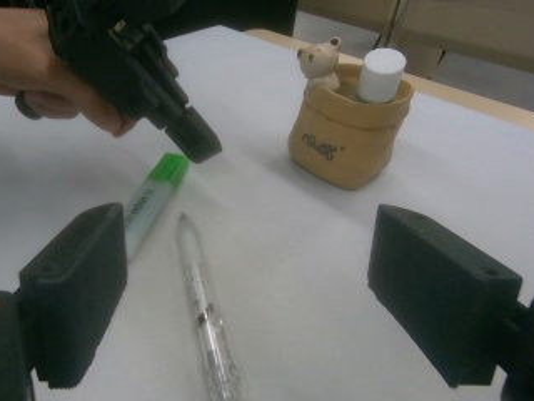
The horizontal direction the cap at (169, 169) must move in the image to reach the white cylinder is right.
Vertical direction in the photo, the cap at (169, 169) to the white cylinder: up.
